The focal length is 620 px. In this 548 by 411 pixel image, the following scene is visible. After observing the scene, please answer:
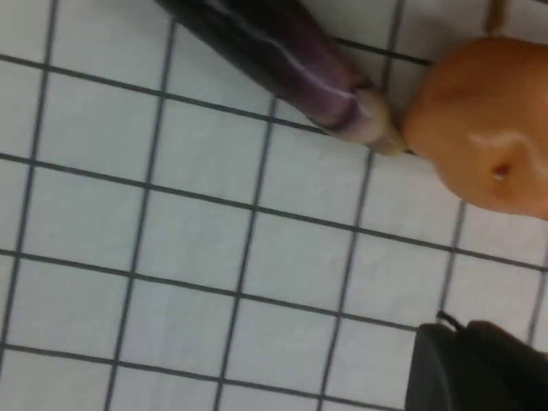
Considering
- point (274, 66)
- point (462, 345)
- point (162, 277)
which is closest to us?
point (462, 345)

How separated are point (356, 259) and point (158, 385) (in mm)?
104

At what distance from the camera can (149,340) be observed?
0.867ft

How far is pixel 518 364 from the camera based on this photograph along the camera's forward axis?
10.3 centimetres

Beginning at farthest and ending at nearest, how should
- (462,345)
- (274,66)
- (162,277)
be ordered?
(162,277)
(274,66)
(462,345)

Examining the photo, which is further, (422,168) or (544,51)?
(422,168)

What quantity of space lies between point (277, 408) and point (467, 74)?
162 millimetres

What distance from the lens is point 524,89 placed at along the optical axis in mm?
235

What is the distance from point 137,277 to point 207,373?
0.05 m

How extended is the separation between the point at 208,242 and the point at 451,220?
4.37 inches

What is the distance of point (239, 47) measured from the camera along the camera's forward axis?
9.20 inches

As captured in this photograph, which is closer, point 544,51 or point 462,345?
point 462,345

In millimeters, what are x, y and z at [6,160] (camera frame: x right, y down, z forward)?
(-109, -18, 244)

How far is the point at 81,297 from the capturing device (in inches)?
10.08

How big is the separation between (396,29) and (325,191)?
76 mm

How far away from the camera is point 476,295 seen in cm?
29.7

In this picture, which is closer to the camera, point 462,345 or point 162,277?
point 462,345

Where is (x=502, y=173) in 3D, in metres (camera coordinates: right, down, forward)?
(0.083, -0.012, 0.238)

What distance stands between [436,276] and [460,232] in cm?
2.3

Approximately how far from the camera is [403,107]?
28.0 centimetres

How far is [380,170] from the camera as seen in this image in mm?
281

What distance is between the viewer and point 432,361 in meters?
0.10

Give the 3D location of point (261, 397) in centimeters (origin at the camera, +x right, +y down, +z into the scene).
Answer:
(-0.6, 8.6, 27.8)
